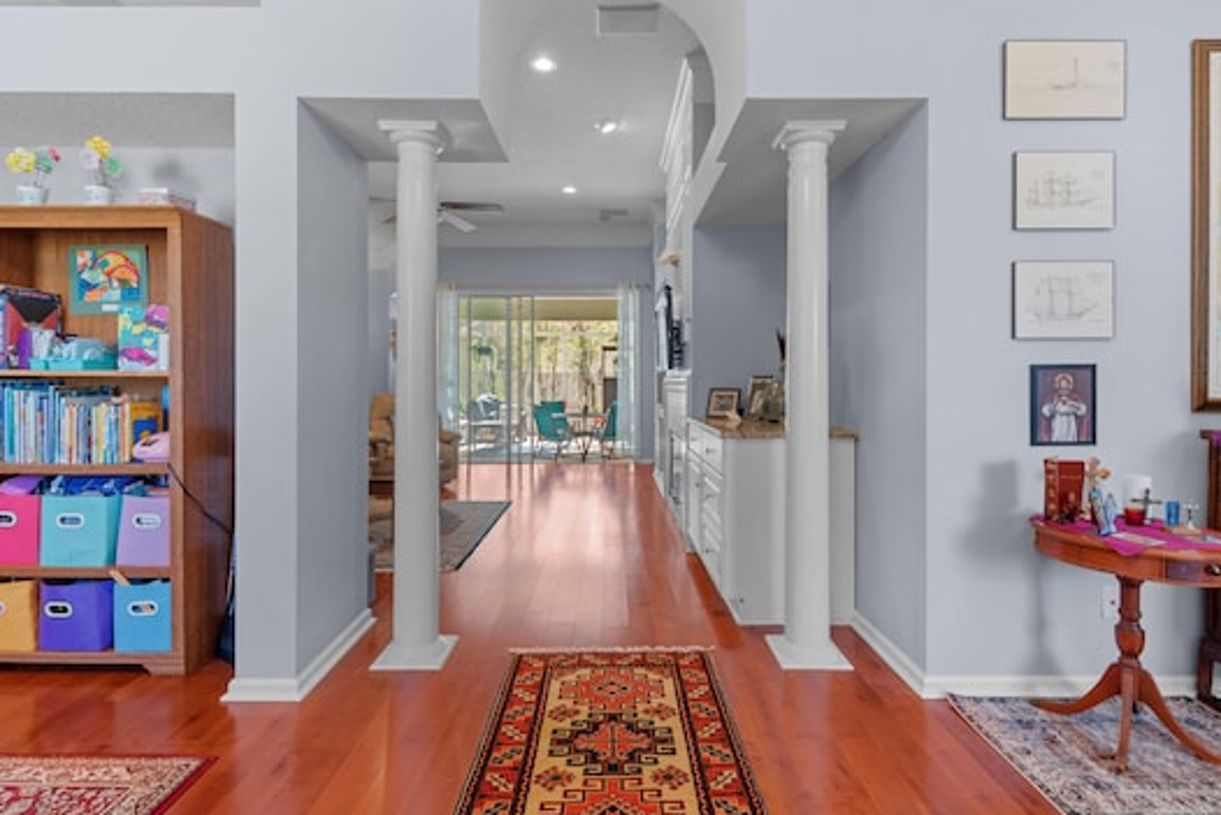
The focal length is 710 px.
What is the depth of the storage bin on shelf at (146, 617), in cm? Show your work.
Endpoints: (142, 581), (142, 654)
True size: about 29.4 cm
Size in the image = 654 - 581 = 73 px
Distance = focal length * true size / size in the image = 710 * 29.4 / 73 = 285.9 cm
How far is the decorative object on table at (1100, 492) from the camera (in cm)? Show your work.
Endpoints: (1093, 457), (1109, 535)
True size: about 25.8 cm
Size in the image = sqrt((1109 - 1093)^2 + (535 - 457)^2) = 80 px
Distance = focal length * true size / size in the image = 710 * 25.8 / 80 = 229.0 cm
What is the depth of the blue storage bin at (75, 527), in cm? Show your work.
Endpoints: (40, 531), (118, 531)
True size: about 31.3 cm
Size in the image = 118 - 40 = 78 px
Distance = focal length * true size / size in the image = 710 * 31.3 / 78 = 284.9 cm
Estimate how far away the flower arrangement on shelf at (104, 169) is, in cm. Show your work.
Endpoints: (100, 135), (104, 204)
True size: about 28.5 cm
Size in the image = sqrt((104 - 100)^2 + (204 - 135)^2) = 69 px
Distance = focal length * true size / size in the image = 710 * 28.5 / 69 = 293.3 cm
